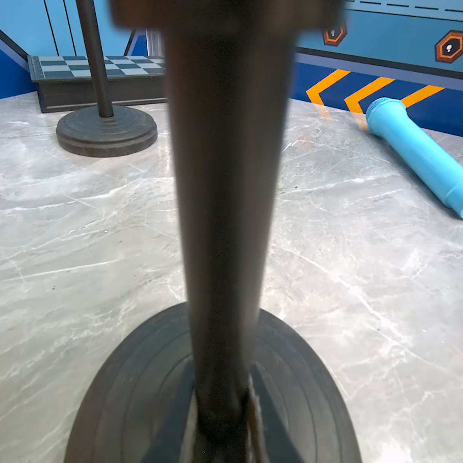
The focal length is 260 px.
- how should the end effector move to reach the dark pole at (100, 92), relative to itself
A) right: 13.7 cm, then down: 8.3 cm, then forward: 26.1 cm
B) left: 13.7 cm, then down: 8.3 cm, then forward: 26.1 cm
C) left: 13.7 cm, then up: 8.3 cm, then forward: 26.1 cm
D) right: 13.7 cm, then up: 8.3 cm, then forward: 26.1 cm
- C
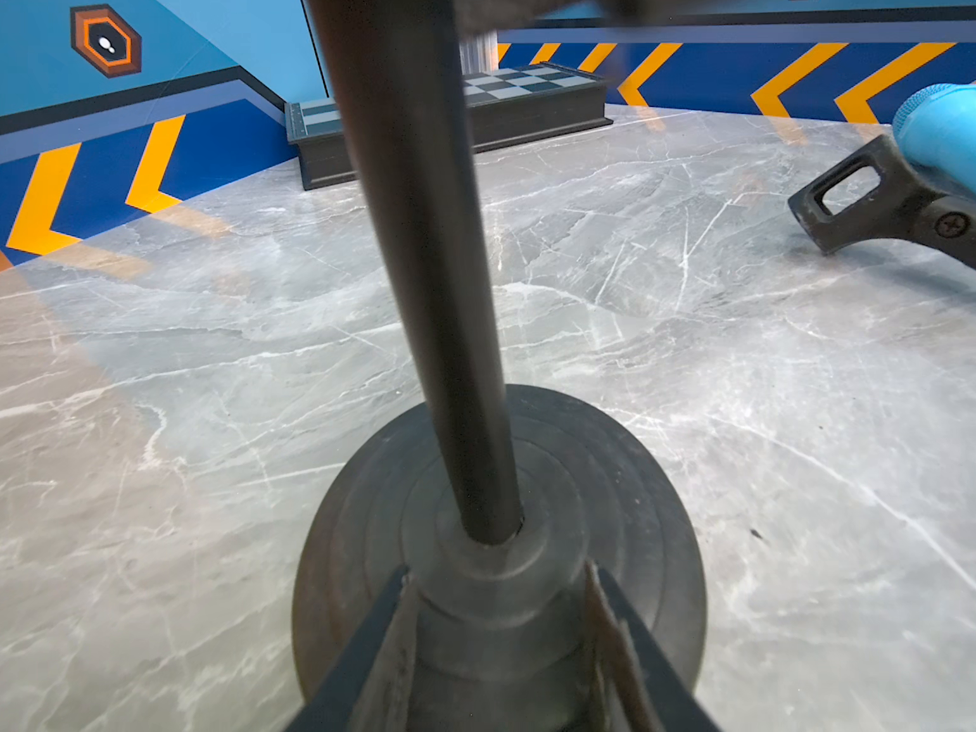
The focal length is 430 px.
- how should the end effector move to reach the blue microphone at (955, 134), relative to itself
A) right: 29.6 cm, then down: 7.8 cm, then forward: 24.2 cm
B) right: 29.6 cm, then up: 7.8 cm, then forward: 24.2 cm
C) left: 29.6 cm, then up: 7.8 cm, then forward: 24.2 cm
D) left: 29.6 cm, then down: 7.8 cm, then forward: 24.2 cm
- B
